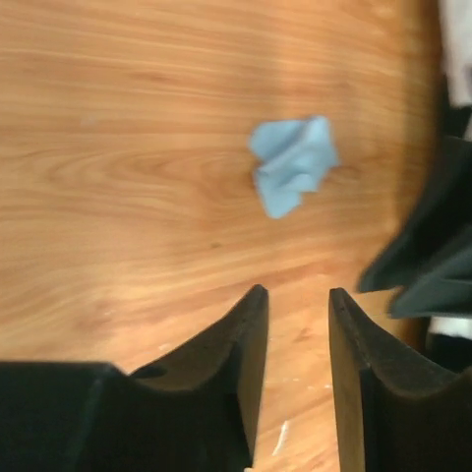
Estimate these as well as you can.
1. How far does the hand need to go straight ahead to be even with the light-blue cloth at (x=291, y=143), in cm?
23.9
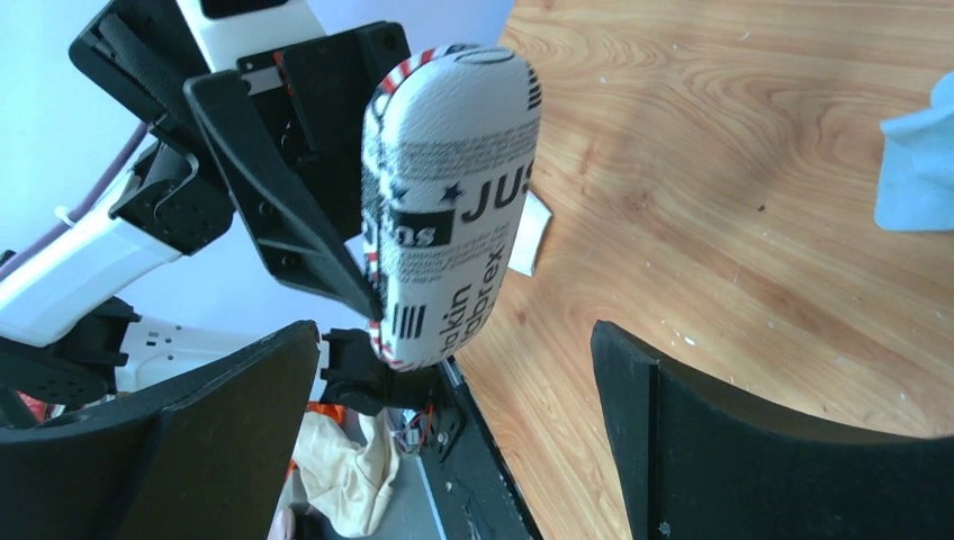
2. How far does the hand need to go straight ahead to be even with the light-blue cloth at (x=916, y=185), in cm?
10.1
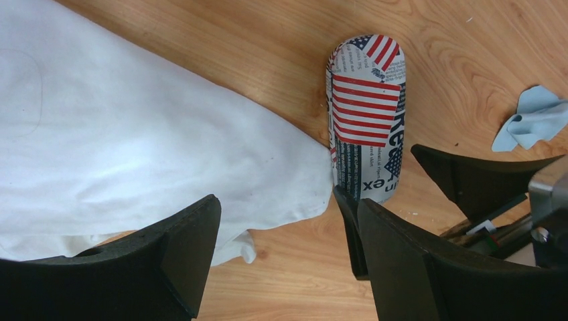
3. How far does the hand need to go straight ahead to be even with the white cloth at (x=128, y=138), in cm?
4.4
